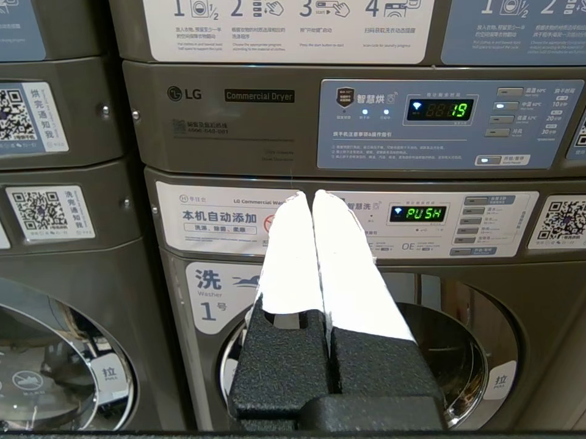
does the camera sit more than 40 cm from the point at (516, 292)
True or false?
True.
